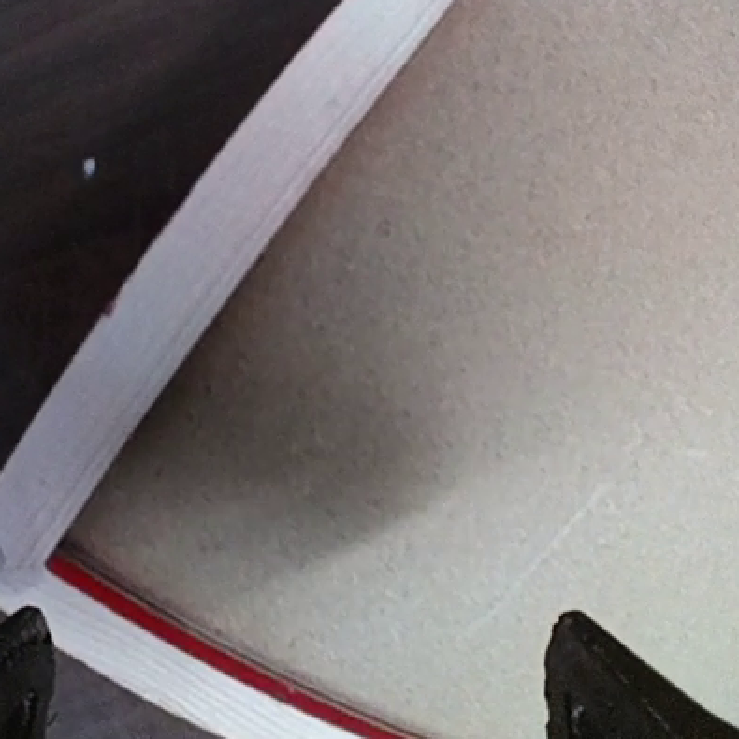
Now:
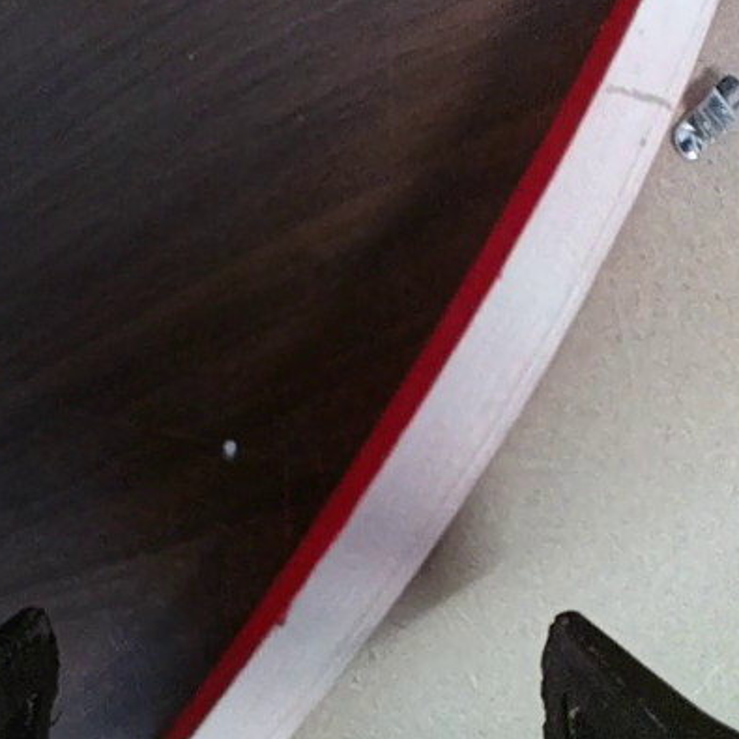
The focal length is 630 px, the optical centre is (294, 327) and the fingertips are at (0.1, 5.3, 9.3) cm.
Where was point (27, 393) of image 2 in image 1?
out of view
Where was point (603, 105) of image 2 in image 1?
out of view
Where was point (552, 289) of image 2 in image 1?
[400, 15]
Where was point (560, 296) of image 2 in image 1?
[407, 23]
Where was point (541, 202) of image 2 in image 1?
out of view
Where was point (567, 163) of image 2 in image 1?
out of view
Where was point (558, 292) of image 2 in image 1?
[405, 19]
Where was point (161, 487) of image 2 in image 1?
[21, 199]
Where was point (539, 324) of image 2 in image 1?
[384, 43]
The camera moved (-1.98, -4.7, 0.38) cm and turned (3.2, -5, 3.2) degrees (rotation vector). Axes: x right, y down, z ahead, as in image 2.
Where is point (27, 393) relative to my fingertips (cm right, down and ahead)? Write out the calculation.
In image 1: out of view, so can't triangulate
Depth ~ 11.6 cm
Right of the camera ~ -5.3 cm
Down from the camera ~ 1.3 cm
Offset = (right, down, depth) - fingertips = (-5.3, 1.3, 11.6) - (0.1, 5.3, 9.3) = (-5.4, -4.0, 2.3) cm
Is that point where the fingertips would close? no
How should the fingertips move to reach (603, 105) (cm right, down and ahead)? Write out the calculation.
In image 1: out of view, so can't triangulate
Depth ~ 10.6 cm
Right of the camera ~ 5.9 cm
Down from the camera ~ -4.3 cm
Offset = (right, down, depth) - fingertips = (5.9, -4.3, 10.6) - (0.1, 5.3, 9.3) = (5.8, -9.6, 1.3) cm
Is that point where the fingertips would close? no
